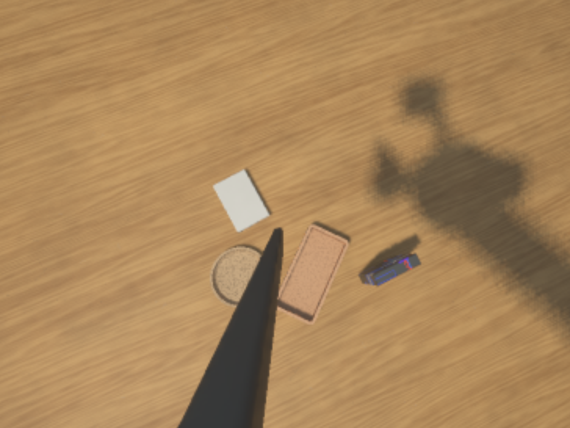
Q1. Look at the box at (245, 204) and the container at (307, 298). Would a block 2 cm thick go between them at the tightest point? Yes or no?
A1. yes

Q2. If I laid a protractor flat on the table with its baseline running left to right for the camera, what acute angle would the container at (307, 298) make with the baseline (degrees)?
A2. 65

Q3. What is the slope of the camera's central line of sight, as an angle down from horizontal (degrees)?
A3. 83

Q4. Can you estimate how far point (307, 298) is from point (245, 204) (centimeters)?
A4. 11

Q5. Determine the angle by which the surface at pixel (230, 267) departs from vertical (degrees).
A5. 89

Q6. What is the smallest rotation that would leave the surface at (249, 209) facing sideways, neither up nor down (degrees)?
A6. 90

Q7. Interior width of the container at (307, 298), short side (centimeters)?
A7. 4

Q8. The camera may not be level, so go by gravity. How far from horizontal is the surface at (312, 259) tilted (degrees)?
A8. 0

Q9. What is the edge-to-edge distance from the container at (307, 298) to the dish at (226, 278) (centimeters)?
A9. 1

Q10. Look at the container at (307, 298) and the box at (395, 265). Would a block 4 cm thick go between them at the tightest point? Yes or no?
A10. no

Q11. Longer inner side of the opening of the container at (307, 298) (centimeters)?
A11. 8

